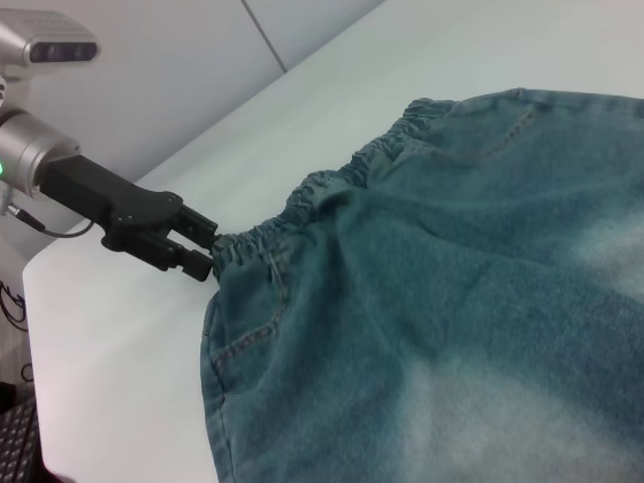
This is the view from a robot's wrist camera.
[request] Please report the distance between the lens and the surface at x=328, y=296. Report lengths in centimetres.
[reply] 48.2 centimetres
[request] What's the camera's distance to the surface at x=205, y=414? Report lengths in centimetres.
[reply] 45.4 centimetres
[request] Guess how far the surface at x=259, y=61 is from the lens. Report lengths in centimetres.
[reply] 89.2 centimetres
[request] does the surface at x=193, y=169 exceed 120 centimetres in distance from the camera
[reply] no
